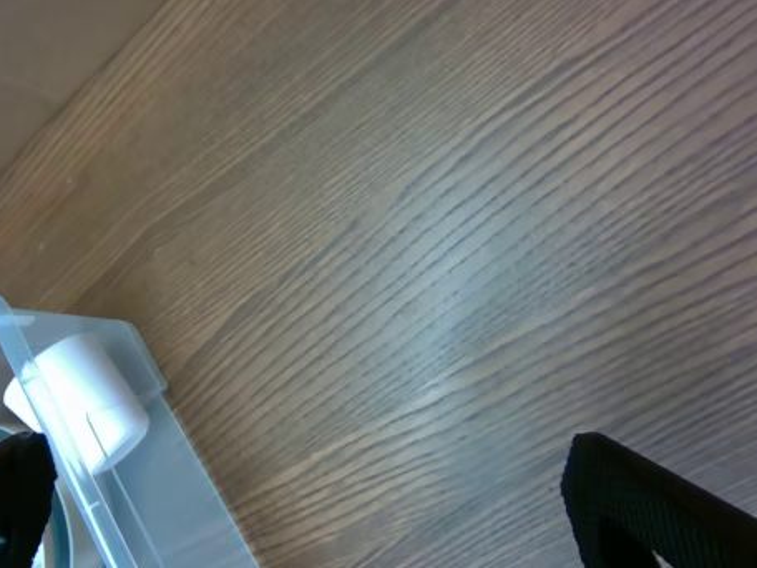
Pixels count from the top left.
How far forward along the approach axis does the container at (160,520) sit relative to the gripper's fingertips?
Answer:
Around 0.180 m forward.
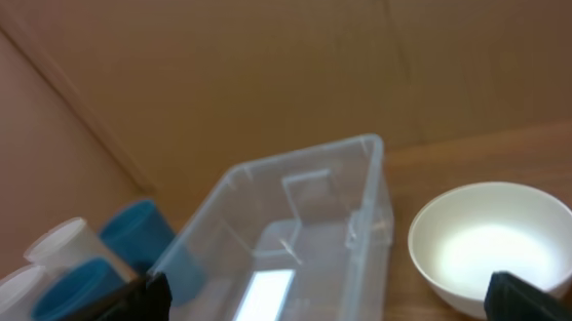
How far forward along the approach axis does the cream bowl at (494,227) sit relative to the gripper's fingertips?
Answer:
Around 0.277 m forward.
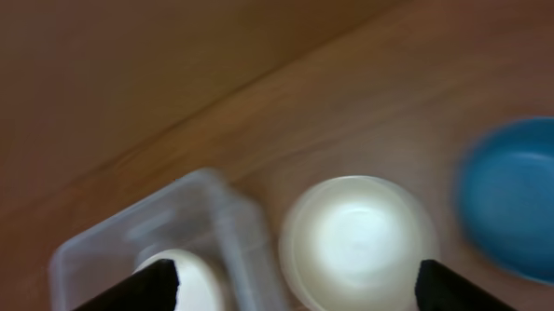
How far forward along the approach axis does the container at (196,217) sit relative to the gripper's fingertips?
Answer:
Around 0.316 m forward.
